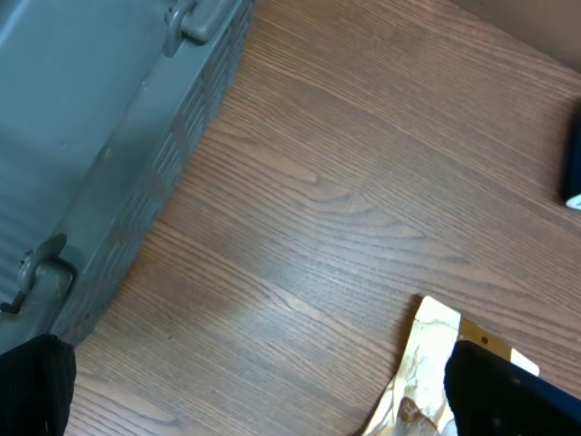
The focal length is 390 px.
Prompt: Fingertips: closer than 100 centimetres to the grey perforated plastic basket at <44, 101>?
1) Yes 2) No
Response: 1

